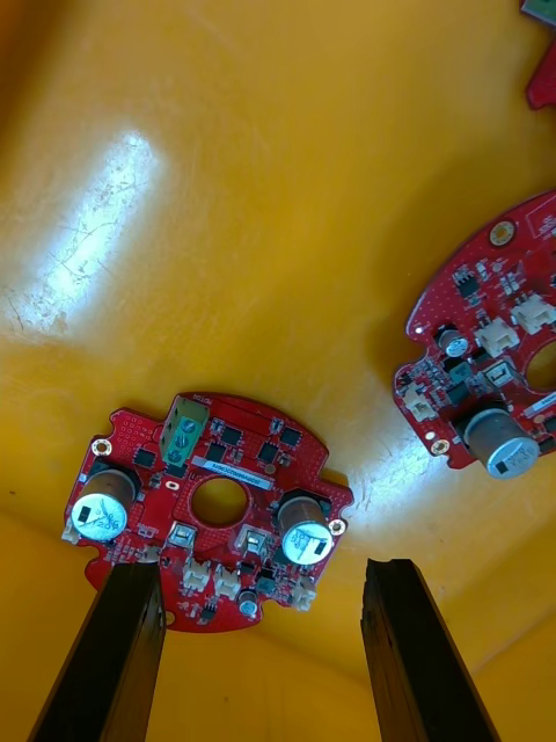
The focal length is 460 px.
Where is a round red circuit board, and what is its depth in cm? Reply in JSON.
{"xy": [249, 445], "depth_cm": 14.9}
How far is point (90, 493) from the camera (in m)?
0.130
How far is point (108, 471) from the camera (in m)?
0.142
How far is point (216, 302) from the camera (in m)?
0.133
